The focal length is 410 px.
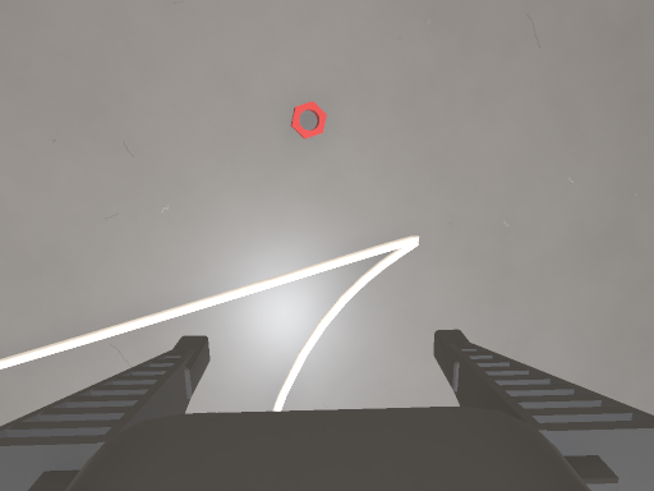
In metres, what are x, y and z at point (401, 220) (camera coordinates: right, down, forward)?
(0.052, -0.017, 0.281)

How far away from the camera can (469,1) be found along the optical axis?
0.252 meters

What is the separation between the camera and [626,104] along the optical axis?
28.6cm

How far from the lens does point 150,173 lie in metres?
0.246

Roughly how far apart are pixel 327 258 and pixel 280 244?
0.111 ft

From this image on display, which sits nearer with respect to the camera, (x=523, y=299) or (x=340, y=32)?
(x=340, y=32)

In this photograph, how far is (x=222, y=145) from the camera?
0.817 ft

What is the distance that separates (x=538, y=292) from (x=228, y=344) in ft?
0.776

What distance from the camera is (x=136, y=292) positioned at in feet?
0.864

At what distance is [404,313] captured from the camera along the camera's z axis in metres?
0.300

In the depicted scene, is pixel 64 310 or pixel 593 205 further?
pixel 593 205

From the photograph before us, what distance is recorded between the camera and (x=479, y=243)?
29.5cm

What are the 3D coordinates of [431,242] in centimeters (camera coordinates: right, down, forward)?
(7.4, -0.2, 28.9)

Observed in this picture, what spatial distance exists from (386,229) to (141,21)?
191 millimetres

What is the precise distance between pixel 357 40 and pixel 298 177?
90mm

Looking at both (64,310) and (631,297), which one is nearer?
(64,310)

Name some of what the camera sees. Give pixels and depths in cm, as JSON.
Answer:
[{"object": "nut", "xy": [319, 119], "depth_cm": 24.5}]

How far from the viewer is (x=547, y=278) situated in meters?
0.312
